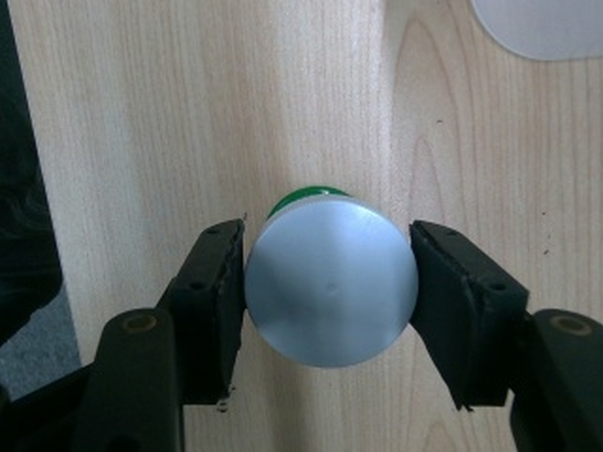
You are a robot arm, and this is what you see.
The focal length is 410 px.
I need to know which of pixel (31,274) and pixel (451,268) is farther from the camera.
pixel (31,274)
Tell me the distance from the viewpoint to the small round can @ (330,290). I need it in cm. No need to be exact.
approximately 9 cm
the depth at pixel (368,322), in cm? No need to be exact.
approximately 9 cm
Compared with pixel (200,21), is pixel (136,317) closer to the camera?
yes
